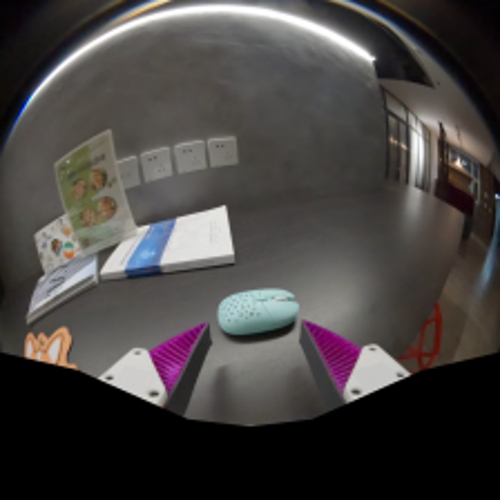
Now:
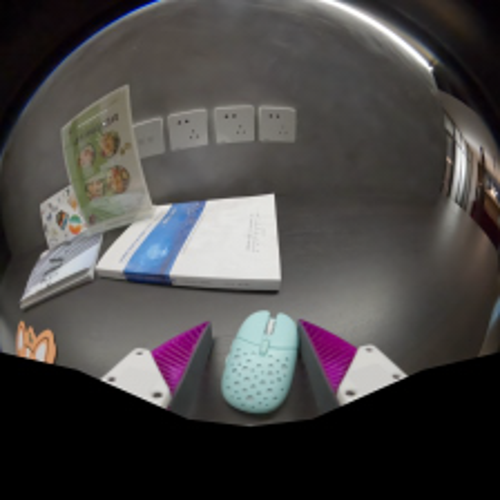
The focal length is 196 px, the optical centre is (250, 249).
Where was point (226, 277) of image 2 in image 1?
[198, 259]
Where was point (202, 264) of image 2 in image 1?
[181, 255]
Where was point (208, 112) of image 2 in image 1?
[170, 149]
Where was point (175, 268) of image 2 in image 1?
[163, 260]
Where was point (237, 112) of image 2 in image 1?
[192, 147]
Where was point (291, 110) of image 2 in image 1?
[233, 139]
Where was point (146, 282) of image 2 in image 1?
[142, 276]
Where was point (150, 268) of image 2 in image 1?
[145, 264]
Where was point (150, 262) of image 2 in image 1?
[144, 260]
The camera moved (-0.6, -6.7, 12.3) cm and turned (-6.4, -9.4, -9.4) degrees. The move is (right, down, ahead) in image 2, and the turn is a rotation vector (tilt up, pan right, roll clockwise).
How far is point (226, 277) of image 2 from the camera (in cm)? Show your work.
Same point in image 1: (198, 259)
Lens distortion: small
Without the rotation = (198, 259) rotated by (6.4, 9.4, 9.4) degrees = (232, 231)
Parallax in y = 231 - 277 = -46 px
Pixels from centre = 231 - 249 = -18 px
Depth = (focal length * move down - pixels from centre * move ahead) / parallax = (196 * (-6.7) - (-18) * 12.3) / (-46) = (-1313.2 - (-221.4)) / (-46) = -1091.8 / (-46) = 23.7 cm
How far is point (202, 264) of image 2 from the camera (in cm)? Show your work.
Same point in image 1: (181, 255)
Lens distortion: small
Without the rotation = (181, 255) rotated by (6.4, 9.4, 9.4) degrees = (217, 225)
Parallax in y = 225 - 264 = -39 px
Pixels from centre = 225 - 249 = -24 px
Depth = (focal length * move down - pixels from centre * move ahead) / parallax = (196 * (-6.7) - (-24) * 12.3) / (-39) = (-1313.2 - (-295.2)) / (-39) = -1018 / (-39) = 26.1 cm
